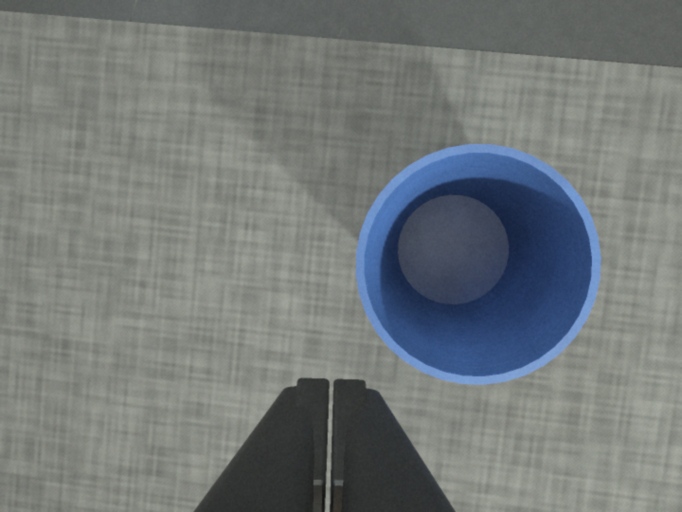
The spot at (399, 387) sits 32 cm from the camera.
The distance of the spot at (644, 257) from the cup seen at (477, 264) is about 8 cm.
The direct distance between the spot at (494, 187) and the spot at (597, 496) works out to 17 cm.
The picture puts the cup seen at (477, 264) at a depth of 30 cm.
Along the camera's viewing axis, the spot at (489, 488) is 32 cm out.
